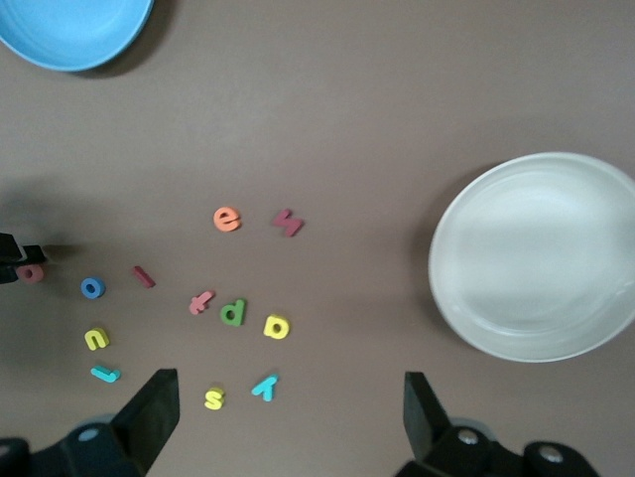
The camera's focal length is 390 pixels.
The range from the camera to point column 49, row 196 is 0.44 meters.
Between point column 271, row 390 and point column 467, row 216, the nearer to the camera turns out to be point column 467, row 216.
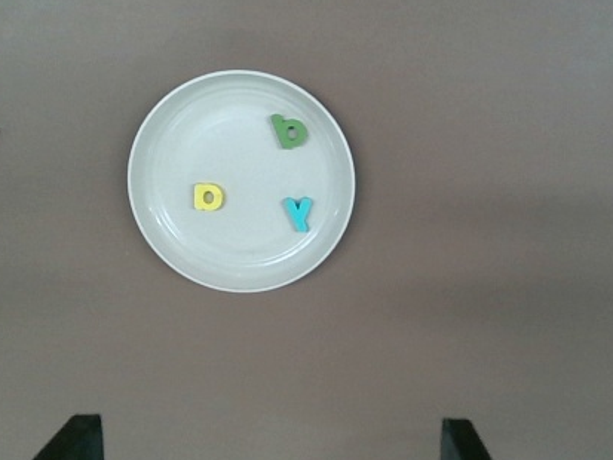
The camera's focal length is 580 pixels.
The range from the camera to point column 134, row 104 is 0.51 meters.
Between point column 588, row 454 and point column 584, row 5, the nearer to the camera turns out to be point column 584, row 5.
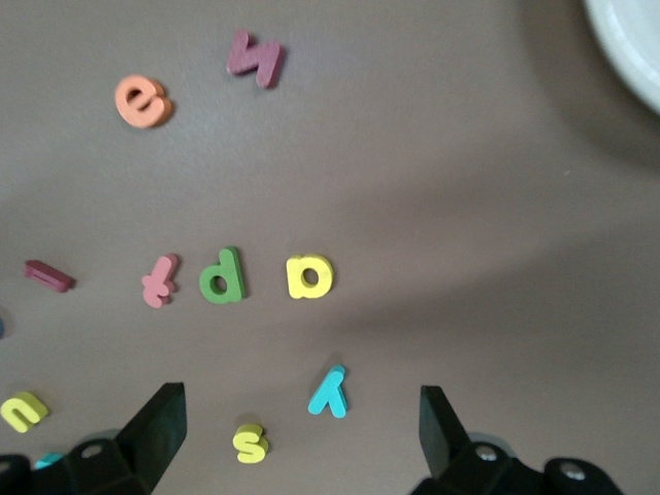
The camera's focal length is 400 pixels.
The range from the camera to point column 46, row 43 is 0.21 meters.
Between point column 468, row 152 and point column 337, row 396, the nearer to the camera turns out to be point column 468, row 152.
